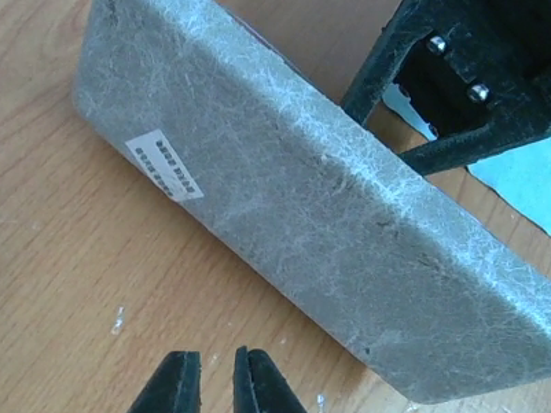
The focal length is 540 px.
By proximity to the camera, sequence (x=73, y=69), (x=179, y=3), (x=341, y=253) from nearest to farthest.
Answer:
(x=179, y=3) < (x=341, y=253) < (x=73, y=69)

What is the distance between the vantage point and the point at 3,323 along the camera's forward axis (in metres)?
0.166

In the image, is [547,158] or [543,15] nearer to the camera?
[543,15]

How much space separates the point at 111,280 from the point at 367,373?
10.1 cm

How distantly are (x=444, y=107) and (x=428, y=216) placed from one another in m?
0.084

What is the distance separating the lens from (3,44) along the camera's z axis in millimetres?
202

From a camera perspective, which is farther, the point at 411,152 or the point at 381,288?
the point at 411,152

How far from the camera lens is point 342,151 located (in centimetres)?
13.6

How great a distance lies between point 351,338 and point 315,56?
0.143m

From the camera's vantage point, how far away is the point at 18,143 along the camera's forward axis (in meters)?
0.190

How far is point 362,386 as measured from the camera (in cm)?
20.6

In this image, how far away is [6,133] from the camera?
189mm

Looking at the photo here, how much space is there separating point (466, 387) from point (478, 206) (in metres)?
0.120

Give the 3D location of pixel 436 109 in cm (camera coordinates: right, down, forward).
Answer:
(6.1, -3.8, 21.3)

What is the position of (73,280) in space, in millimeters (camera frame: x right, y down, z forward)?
(-70, 26, 180)

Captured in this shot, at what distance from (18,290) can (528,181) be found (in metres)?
0.239

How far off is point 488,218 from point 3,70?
8.73 inches

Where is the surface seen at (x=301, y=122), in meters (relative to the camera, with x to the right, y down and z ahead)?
(0.006, -0.021, 0.136)

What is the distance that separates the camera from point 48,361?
16.7 centimetres

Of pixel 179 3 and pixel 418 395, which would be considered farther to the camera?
pixel 418 395

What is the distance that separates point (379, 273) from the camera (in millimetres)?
152

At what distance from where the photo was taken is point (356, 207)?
14.2cm

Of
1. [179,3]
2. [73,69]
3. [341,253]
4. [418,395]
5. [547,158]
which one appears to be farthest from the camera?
[547,158]
